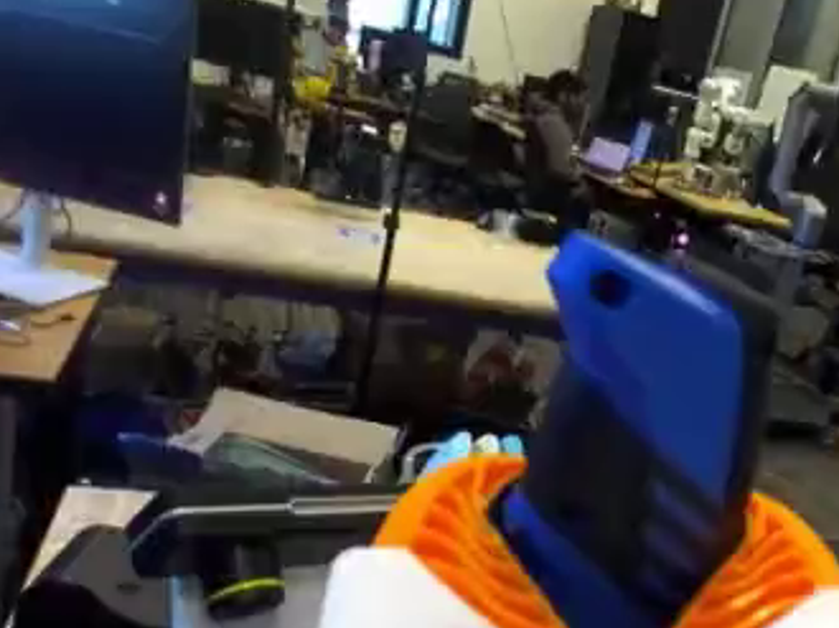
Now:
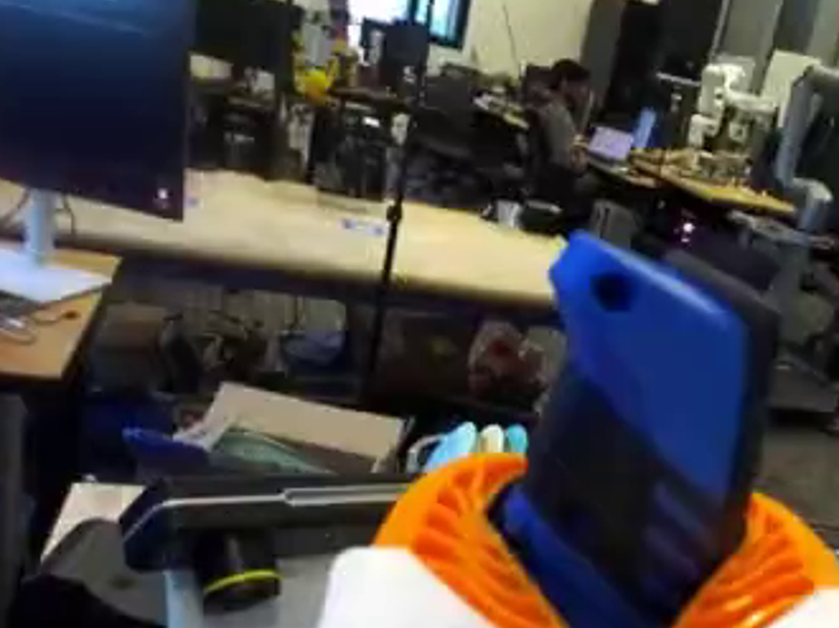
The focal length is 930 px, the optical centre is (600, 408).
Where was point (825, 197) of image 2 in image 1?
[819, 211]
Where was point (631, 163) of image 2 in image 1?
[628, 175]
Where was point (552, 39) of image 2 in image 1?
[551, 50]
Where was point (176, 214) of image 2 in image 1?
[174, 219]
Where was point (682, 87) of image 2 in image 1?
[679, 100]
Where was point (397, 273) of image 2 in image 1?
[393, 280]
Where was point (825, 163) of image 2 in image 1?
[820, 178]
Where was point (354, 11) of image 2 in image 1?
[353, 18]
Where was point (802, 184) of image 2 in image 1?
[797, 198]
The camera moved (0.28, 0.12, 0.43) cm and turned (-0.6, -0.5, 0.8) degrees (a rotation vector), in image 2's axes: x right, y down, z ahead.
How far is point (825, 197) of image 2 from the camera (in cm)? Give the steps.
Match in image 1: (819, 211)
Lens distortion: small
With the camera's turn undone = (819, 211) rotated by (0.6, 0.5, -0.8) degrees = (825, 197)
Shift in x = 825 - 825 = 0 px, too small to triangulate
Depth ≈ 436.3 cm
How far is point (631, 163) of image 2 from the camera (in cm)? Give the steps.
Match in image 1: (628, 175)
Lens distortion: small
With the camera's turn undone = (628, 175) rotated by (0.6, 0.5, -0.8) degrees = (633, 164)
Shift in x = 633 - 631 = 2 px, too small to triangulate
Depth ≈ 538.9 cm
